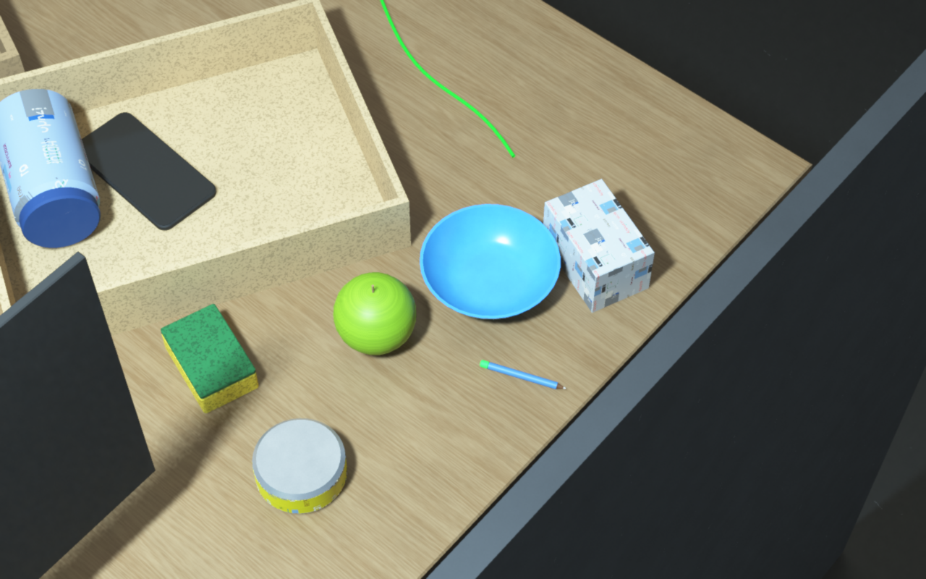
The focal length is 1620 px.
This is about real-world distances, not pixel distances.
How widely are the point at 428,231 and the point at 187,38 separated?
33.6 cm

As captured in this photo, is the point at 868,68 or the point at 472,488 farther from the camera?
the point at 868,68

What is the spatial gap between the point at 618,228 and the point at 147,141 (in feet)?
1.685

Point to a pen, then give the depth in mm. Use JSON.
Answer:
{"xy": [520, 375], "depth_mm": 1558}

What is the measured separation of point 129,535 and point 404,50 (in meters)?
0.640

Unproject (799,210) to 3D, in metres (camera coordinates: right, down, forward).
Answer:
(0.210, -0.049, 1.012)

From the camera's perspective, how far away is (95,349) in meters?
1.224

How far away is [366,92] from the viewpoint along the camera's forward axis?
177.2cm

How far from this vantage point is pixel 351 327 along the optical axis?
1530mm

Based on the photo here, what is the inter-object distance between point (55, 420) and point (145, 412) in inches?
12.11

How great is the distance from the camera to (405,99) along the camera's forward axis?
176.6 cm

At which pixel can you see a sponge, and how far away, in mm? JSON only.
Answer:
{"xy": [210, 358], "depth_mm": 1536}

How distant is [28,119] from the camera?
1634 mm

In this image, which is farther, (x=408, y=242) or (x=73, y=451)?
(x=408, y=242)

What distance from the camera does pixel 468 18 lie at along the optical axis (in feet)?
6.020

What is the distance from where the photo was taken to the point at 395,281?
5.076 ft

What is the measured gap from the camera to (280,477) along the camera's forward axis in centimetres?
146.3

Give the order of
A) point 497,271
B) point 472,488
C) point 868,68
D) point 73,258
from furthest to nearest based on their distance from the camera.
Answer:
point 868,68 > point 497,271 > point 472,488 > point 73,258

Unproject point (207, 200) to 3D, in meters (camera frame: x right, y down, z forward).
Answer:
(-0.265, -0.092, 1.677)
